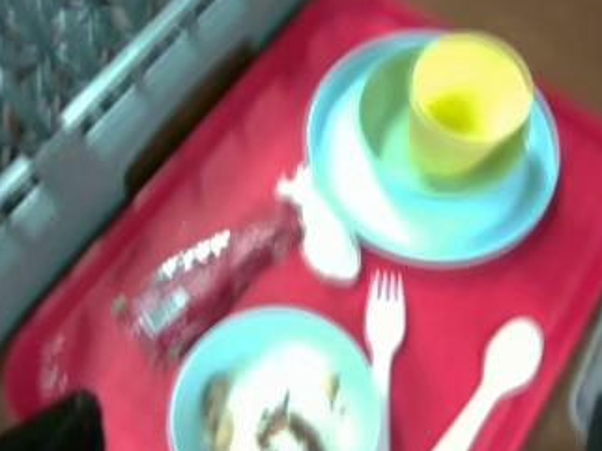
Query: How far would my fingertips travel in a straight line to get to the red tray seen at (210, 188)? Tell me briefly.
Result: The fingertips are 35.9 cm from the red tray.
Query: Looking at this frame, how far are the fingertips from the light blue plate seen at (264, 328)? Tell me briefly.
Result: I'd put it at 28.9 cm.
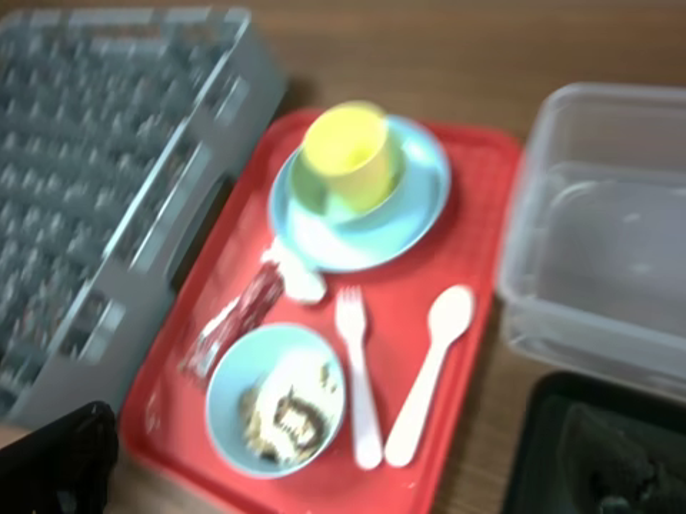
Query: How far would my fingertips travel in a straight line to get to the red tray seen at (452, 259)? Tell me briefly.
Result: The fingertips are 35.0 cm from the red tray.
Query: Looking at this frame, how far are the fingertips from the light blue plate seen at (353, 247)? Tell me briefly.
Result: I'd put it at 36.6 cm.
